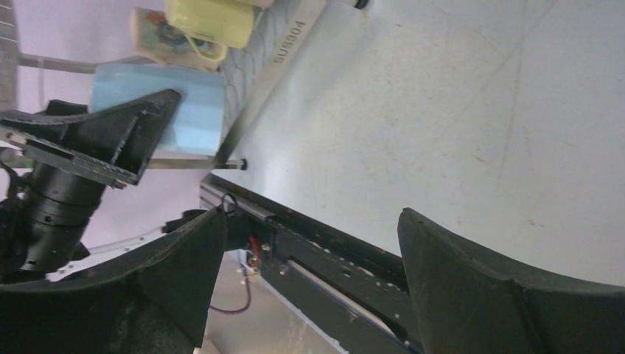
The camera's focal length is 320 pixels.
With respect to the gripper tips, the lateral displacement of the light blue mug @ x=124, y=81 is 163 millimetres left.
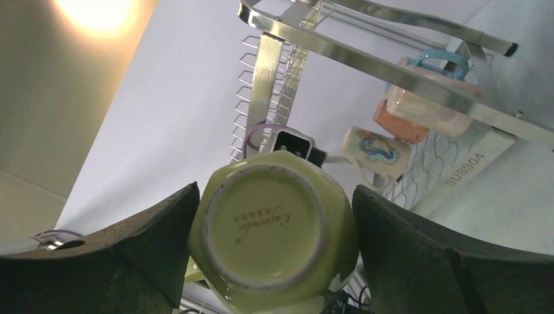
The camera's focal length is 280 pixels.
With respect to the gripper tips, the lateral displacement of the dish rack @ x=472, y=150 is 238 millimetres right.
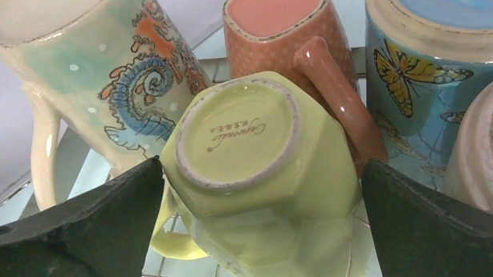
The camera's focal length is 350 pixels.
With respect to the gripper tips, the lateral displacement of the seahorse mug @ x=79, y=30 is 75 millimetres left.
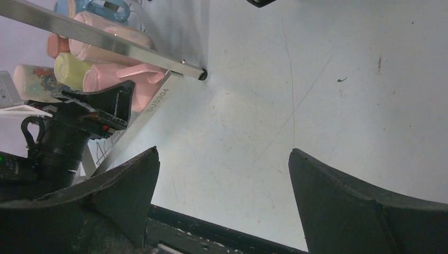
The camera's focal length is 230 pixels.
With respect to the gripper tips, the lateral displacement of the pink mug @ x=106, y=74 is 185 millimetres left.
